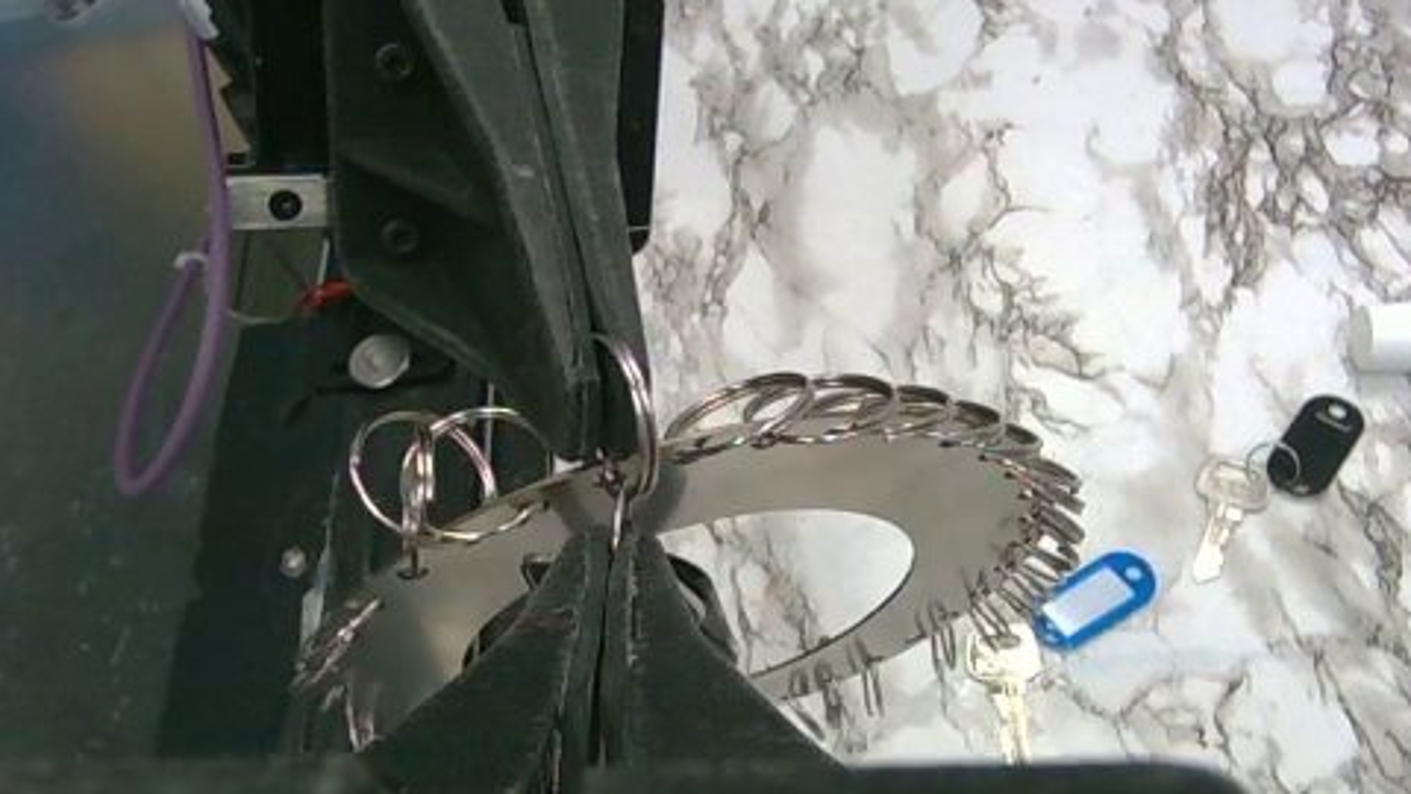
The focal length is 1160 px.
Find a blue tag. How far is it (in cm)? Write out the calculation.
Position in the image: (1115, 583)
Endpoints: (1039, 631), (1150, 565)
Size in pixels = sqrt((1150 - 1039)^2 + (631 - 565)^2) = 129 px
Physical size ≈ 4.8 cm
Distance = focal length * physical size / size in pixels = 1160 * 4.8 / 129 = 43.2 cm
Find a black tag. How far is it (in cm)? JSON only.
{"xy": [1312, 451], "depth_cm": 42.0}
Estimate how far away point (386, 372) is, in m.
0.524
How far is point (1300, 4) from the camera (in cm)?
55.0
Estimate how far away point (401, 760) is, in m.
0.080
